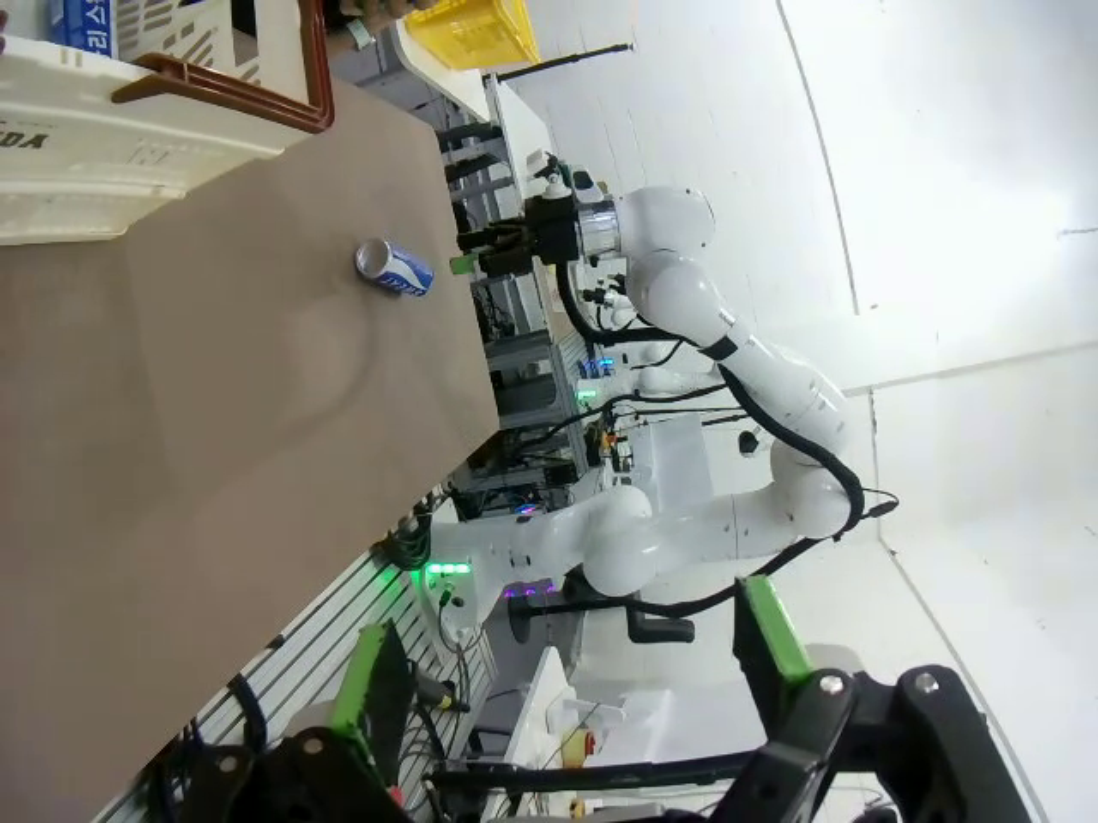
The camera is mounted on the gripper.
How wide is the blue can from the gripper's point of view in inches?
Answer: 2.2
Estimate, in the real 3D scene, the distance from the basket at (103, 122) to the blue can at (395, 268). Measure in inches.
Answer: 21.7
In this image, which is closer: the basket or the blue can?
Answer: basket
